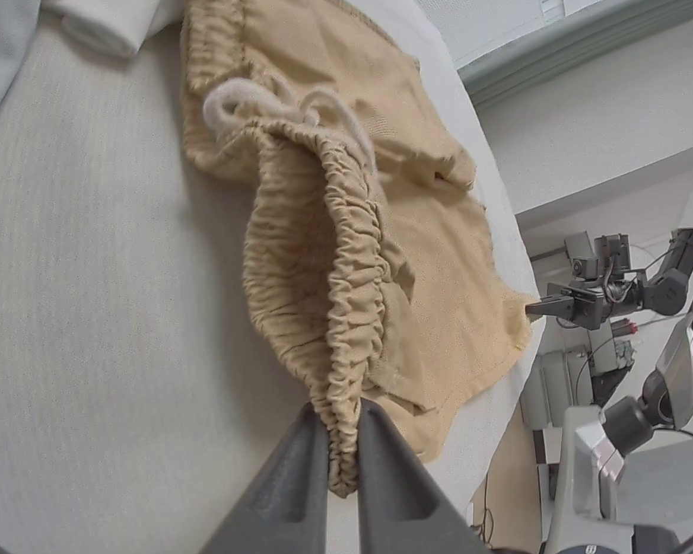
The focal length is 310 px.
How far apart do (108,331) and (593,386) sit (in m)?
2.750

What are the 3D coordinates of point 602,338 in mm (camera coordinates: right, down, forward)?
(1855, 494, 1858)

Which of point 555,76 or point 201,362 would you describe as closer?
point 201,362

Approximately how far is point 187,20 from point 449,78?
897 millimetres

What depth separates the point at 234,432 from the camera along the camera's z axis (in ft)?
0.346

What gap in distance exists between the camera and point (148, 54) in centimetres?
10.3

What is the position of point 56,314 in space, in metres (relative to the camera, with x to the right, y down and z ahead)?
(-0.084, 0.013, 0.068)

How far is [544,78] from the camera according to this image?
1542 millimetres

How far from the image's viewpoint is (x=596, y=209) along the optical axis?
1.992 m

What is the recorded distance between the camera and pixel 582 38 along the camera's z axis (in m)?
1.194

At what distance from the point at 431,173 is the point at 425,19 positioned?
105.6cm

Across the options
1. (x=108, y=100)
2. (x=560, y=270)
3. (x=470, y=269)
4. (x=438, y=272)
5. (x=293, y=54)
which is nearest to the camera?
(x=108, y=100)

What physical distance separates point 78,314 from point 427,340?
21.5 centimetres

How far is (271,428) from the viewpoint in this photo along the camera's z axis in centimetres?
11.8

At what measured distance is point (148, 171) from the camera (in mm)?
100

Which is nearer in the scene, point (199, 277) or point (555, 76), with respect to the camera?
point (199, 277)

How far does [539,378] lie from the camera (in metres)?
2.135

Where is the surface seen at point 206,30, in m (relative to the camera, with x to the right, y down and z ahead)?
(-0.064, -0.112, 0.106)

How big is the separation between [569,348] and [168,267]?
2952 mm

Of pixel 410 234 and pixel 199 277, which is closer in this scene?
pixel 199 277

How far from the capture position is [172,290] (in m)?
0.100

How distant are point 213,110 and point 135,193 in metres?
0.042

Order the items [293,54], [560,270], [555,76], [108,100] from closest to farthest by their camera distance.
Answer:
[108,100]
[293,54]
[555,76]
[560,270]
